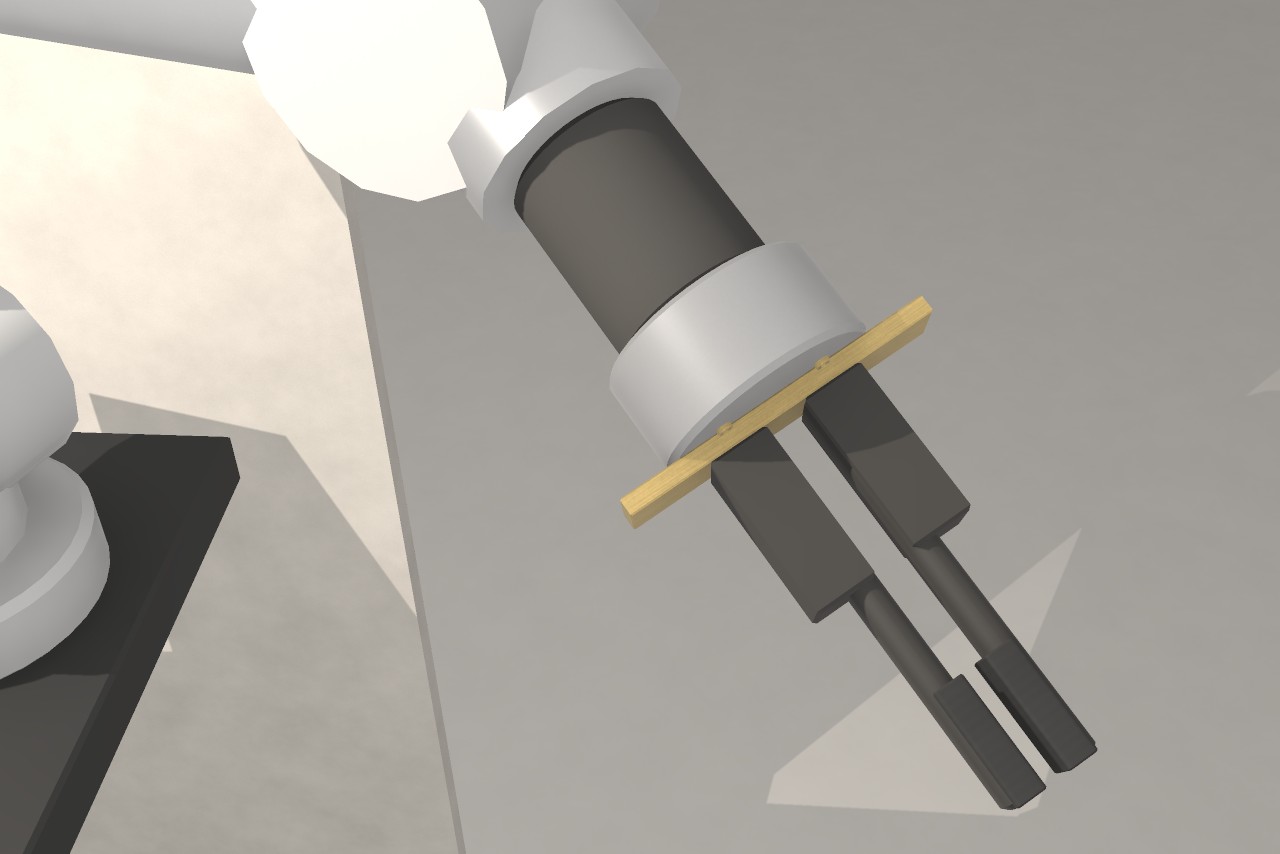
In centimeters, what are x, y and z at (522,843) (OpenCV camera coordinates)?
(-12.1, 42.9, 156.4)

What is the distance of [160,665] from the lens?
1161 mm

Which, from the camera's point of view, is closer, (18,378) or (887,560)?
(18,378)

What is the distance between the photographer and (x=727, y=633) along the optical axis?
5.862ft

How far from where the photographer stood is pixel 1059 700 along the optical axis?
40.7cm

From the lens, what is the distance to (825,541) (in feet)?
1.38

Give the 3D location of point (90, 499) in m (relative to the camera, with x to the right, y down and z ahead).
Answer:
(-0.237, 0.031, 0.656)

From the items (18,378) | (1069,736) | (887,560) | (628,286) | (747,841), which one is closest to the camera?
(1069,736)

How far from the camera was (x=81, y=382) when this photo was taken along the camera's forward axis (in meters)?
0.99

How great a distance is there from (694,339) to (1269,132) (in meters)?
2.59

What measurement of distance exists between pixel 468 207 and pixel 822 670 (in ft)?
3.88

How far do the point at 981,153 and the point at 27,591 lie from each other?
2299 mm

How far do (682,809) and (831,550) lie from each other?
122.8 centimetres

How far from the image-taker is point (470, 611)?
1829 mm

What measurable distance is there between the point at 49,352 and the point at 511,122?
0.27 m

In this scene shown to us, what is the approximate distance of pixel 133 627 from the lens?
640 mm

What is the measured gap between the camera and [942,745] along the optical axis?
64.80 inches

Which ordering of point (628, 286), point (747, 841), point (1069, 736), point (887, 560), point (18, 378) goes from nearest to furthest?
point (1069, 736), point (628, 286), point (18, 378), point (747, 841), point (887, 560)

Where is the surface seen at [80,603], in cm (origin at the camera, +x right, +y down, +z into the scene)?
(-23.4, 7.4, 63.4)

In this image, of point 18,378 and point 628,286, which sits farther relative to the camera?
point 18,378

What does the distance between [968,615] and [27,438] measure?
0.39 m

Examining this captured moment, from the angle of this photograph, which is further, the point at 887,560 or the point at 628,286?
the point at 887,560

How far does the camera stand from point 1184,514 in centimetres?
192.3
